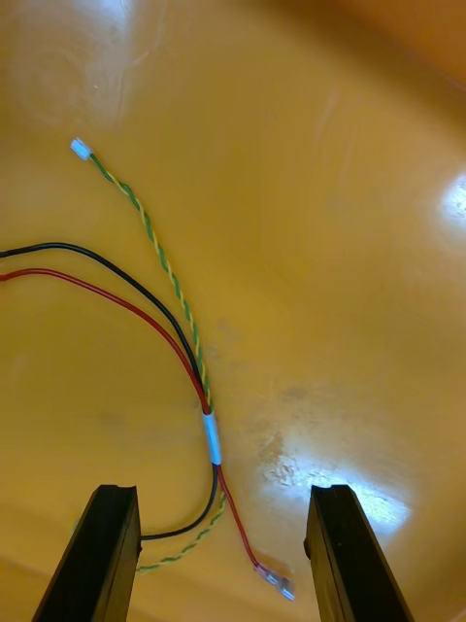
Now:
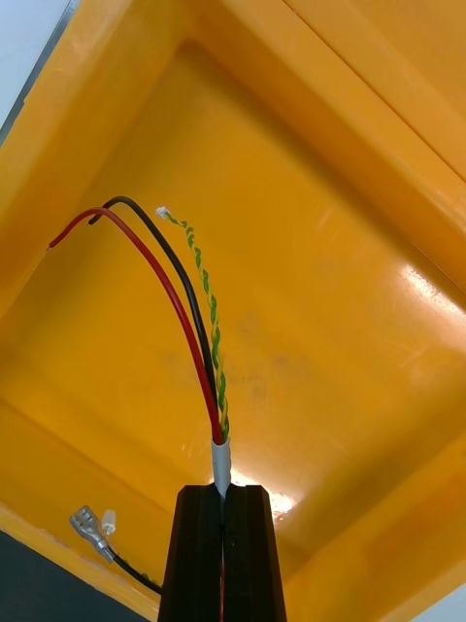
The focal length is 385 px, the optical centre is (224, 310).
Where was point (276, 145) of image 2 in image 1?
out of view
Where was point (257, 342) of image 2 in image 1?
[247, 368]
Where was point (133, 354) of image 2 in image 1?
[50, 420]
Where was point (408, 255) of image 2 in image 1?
out of view
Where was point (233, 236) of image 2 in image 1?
[157, 186]
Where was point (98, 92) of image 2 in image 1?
out of view
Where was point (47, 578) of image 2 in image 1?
out of view
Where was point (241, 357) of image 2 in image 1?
[224, 396]
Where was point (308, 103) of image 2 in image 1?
out of view
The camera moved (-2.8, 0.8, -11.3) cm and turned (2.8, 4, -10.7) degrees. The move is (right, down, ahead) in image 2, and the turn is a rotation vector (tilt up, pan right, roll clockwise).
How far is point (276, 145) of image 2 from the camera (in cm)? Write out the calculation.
In image 1: out of view, so can't triangulate
Depth by eye: about 21.8 cm
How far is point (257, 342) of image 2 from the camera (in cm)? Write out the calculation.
In image 1: (247, 368)
Lens distortion: small
Corrected for the turn = (247, 368) rotated by (-2.8, -4, 10.7) degrees = (207, 388)
Parallax in x = 207 - 257 = -50 px
Pixels from centre = 207 - 224 = -17 px
Depth = (focal length * move right - pixels from centre * move ahead) / parallax = (385 * (-2.8) - (-17) * (-11.3)) / (-50) = (-1078 - 192.1) / (-50) = -1270.1 / (-50) = 25.4 cm
